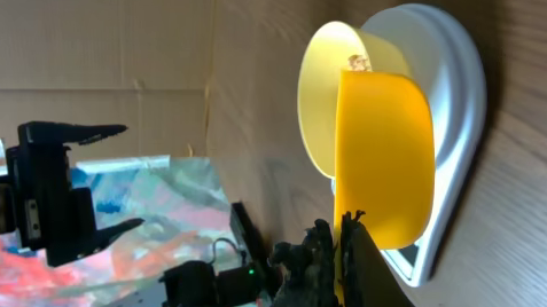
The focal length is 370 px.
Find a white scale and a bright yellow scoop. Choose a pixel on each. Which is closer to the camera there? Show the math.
White scale: pixel (416, 26), depth ≈ 26.5 cm
Bright yellow scoop: pixel (383, 155), depth ≈ 11.5 cm
Compare the depths: 11.5 < 26.5
Closer: bright yellow scoop
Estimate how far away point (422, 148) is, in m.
0.118
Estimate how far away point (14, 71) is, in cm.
82.6
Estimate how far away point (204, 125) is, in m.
1.087
